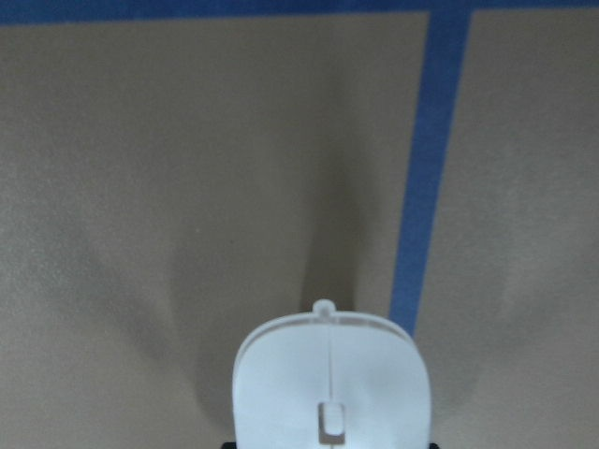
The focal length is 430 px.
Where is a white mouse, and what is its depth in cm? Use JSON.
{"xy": [333, 393], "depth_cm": 12.5}
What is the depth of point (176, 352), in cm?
15.9
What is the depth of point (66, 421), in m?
0.180
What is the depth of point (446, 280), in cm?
14.5
